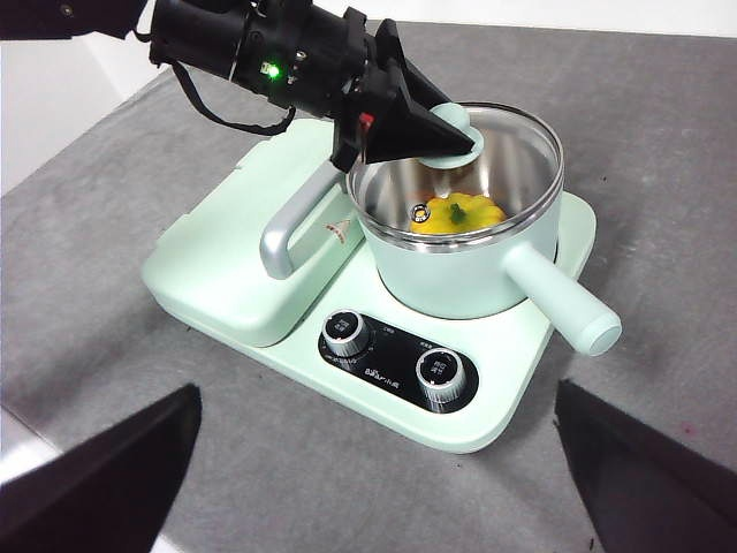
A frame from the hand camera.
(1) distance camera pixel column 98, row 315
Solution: 58.0 cm
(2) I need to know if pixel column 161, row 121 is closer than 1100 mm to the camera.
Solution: yes
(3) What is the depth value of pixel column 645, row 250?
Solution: 47.2 cm
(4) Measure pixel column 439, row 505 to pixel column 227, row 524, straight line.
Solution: 16.3 cm
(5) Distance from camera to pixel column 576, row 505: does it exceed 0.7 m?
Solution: no
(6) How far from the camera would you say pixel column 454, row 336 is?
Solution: 39.8 cm
